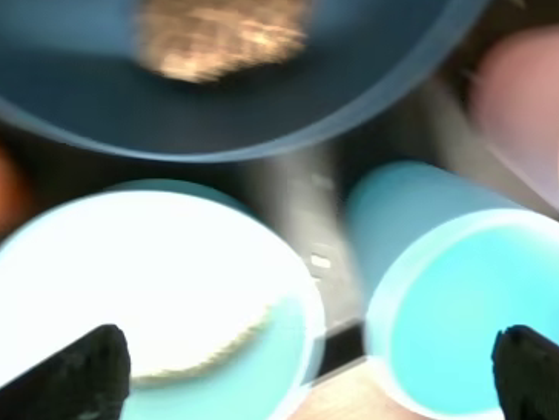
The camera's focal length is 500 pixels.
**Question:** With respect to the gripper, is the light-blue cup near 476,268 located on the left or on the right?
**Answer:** right

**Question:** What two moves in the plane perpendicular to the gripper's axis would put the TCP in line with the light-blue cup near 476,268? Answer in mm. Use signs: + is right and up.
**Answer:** [66, -50]

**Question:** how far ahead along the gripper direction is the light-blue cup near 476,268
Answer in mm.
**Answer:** 93

